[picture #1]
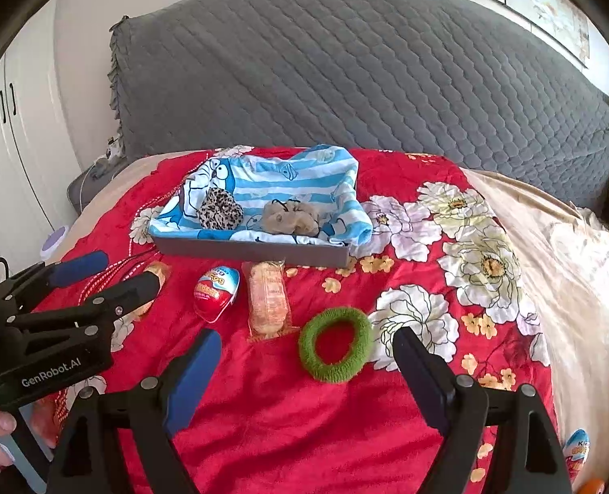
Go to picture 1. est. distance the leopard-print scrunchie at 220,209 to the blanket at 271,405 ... 29.9 cm
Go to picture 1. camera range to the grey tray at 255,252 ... 31.6 cm
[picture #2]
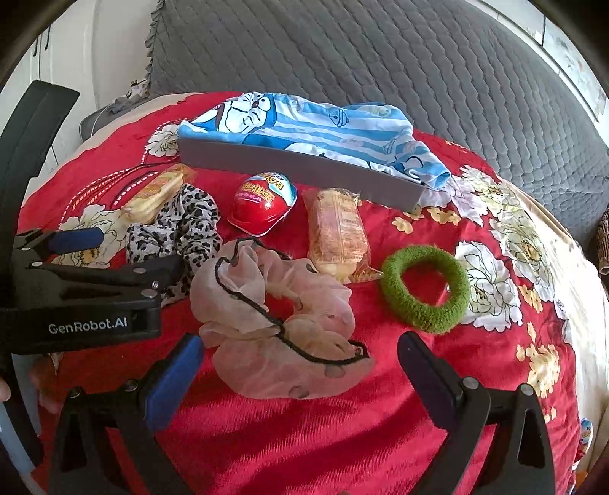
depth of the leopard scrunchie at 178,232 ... 16.5 cm
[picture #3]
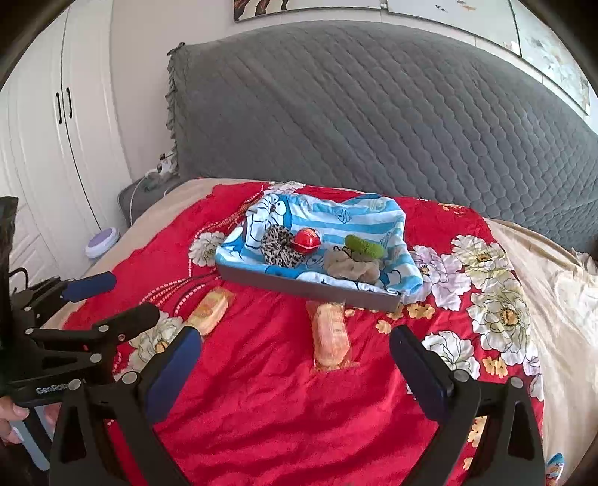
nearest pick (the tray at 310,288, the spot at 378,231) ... The tray at 310,288
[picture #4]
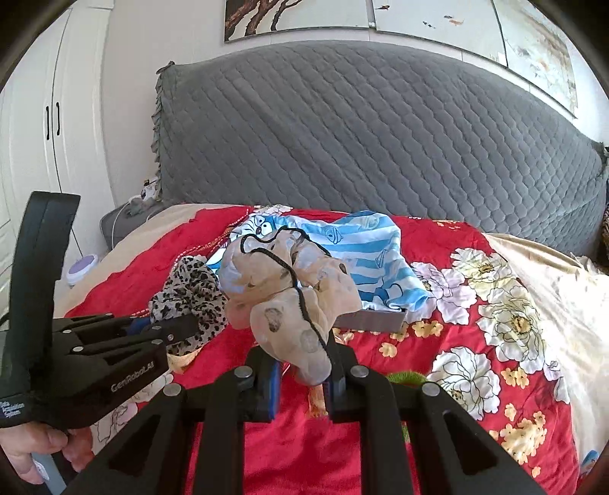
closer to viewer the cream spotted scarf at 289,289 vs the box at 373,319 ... The cream spotted scarf
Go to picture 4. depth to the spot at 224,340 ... 28.6 cm
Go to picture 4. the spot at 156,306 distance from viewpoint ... 16.4 cm
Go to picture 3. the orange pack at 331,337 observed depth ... 26.5 cm
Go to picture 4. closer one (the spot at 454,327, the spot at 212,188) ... The spot at 454,327
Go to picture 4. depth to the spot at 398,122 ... 53.0 cm
